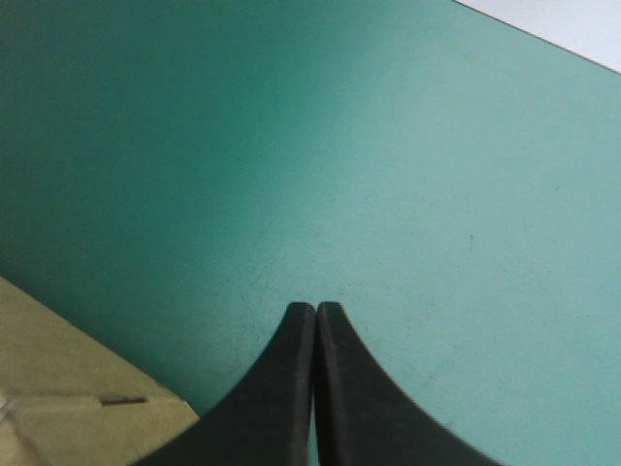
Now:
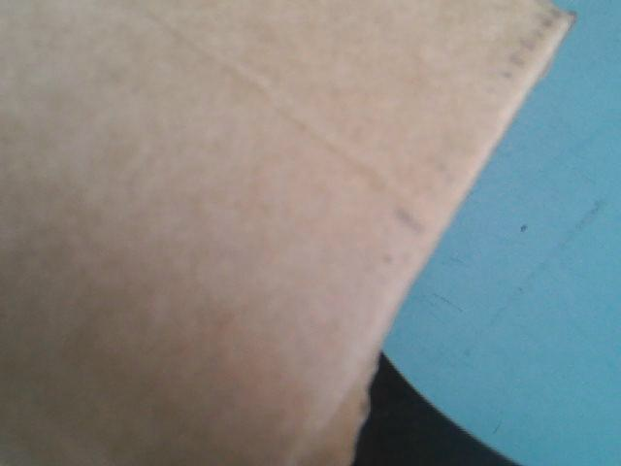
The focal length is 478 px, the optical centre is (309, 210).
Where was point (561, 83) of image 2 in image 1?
[402, 342]
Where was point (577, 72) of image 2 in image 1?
[411, 333]
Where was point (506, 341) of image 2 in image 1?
out of view
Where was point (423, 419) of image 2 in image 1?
on the gripper
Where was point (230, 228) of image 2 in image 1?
out of view
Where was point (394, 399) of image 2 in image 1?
on the gripper
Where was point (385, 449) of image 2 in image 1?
on the gripper
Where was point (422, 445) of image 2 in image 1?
on the gripper
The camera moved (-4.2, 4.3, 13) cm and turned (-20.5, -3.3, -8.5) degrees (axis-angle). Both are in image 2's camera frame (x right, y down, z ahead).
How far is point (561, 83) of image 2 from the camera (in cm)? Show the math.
Same point in image 1: (402, 342)
Lens distortion: small
With the camera's turn undone = (402, 342) rotated by (20.5, 3.3, 8.5) degrees = (419, 183)
Shift in x = 419 - 561 = -142 px
Pixels from centre = 419 - 309 = 110 px
Depth = (focal length * move right - pixels from centre * move ahead) / shift = (478 * (-4.2) - 110 * 13) / (-142) = (-2007.6 - 1430) / (-142) = -3437.6 / (-142) = 24.2 cm
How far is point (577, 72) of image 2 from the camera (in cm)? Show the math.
Same point in image 1: (411, 333)
Lens distortion: small
With the camera's turn undone = (411, 333) rotated by (20.5, 3.3, 8.5) degrees = (430, 176)
Shift in x = 430 - 577 = -147 px
Pixels from centre = 430 - 309 = 121 px
Depth = (focal length * move right - pixels from centre * move ahead) / shift = (478 * (-4.2) - 121 * 13) / (-147) = (-2007.6 - 1573) / (-147) = -3580.6 / (-147) = 24.4 cm
